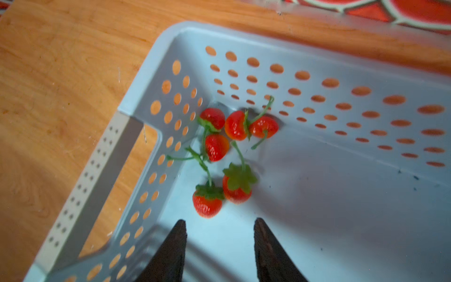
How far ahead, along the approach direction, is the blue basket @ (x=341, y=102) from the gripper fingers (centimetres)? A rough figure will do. 4 cm
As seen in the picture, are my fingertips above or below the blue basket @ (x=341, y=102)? below
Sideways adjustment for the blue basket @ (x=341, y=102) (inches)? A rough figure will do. 3 in right
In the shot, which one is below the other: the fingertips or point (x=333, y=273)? point (x=333, y=273)
